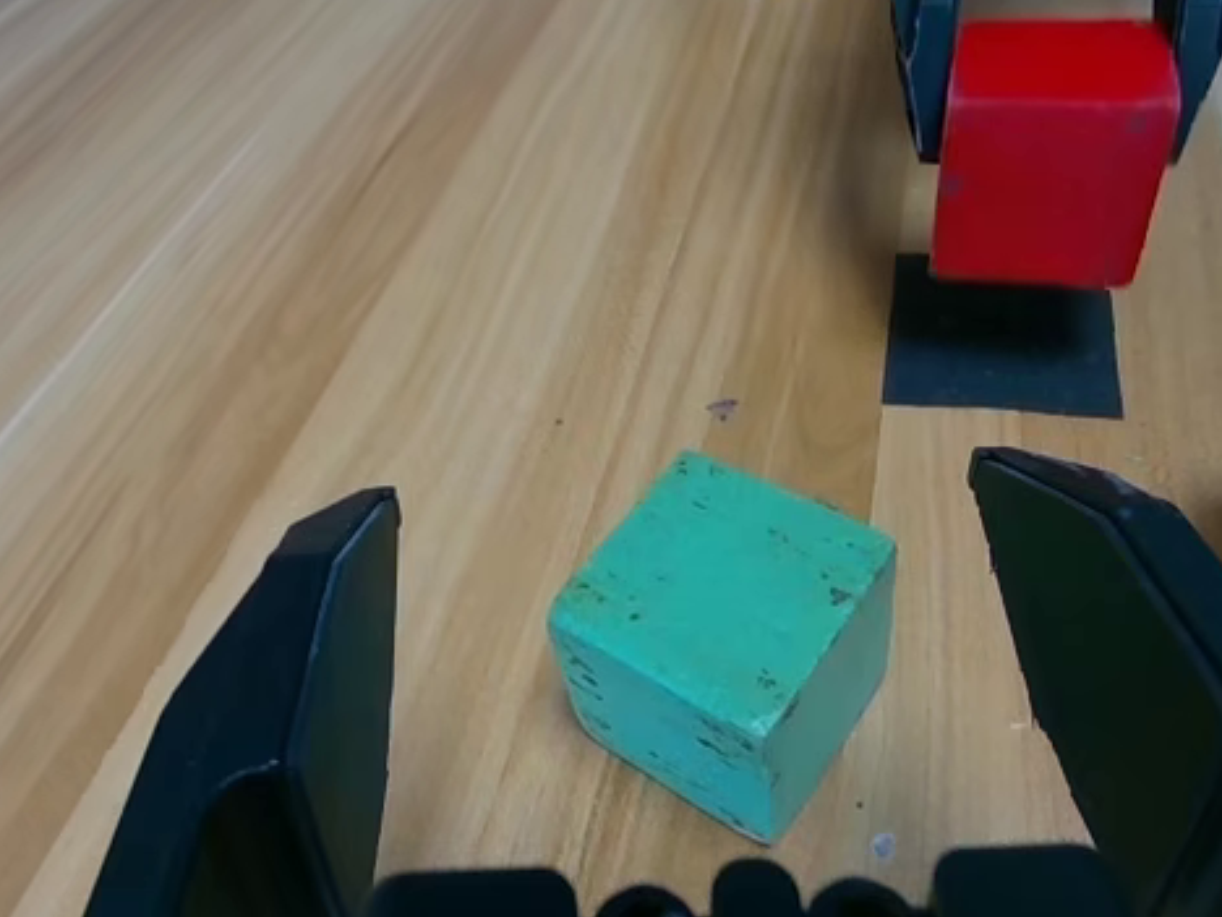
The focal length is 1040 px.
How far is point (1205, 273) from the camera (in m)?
0.249
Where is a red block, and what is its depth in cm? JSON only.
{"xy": [1064, 111], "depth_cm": 19.9}
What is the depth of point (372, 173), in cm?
33.8
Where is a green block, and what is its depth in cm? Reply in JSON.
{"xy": [721, 633], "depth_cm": 16.0}
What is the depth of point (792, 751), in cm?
15.9
